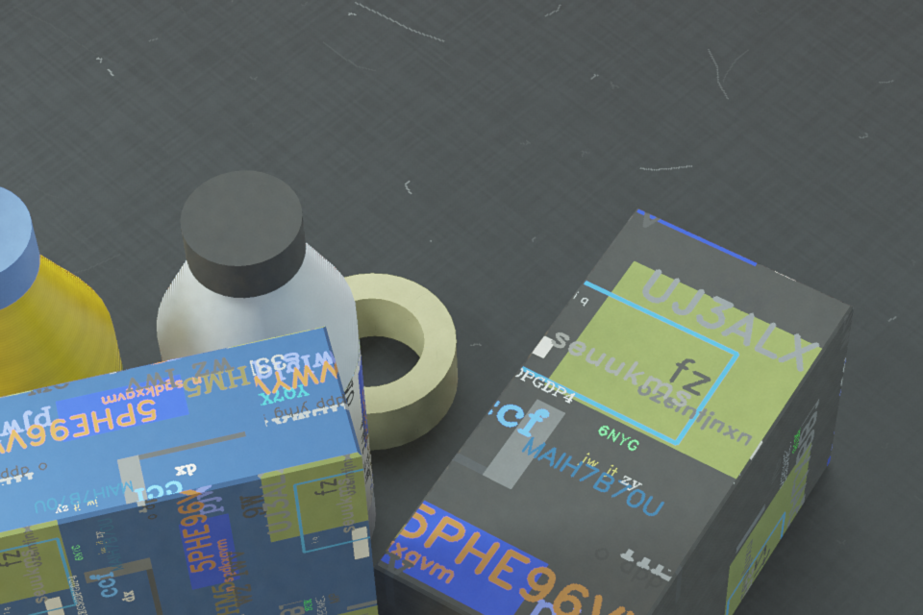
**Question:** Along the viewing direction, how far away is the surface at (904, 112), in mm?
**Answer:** 848mm

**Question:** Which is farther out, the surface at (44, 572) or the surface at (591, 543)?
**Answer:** the surface at (591, 543)

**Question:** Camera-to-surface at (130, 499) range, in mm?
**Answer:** 568mm

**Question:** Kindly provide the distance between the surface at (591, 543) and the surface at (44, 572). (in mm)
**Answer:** 151mm

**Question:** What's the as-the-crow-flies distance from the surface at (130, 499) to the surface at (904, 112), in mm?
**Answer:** 366mm

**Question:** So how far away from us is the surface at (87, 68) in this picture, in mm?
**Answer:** 868mm

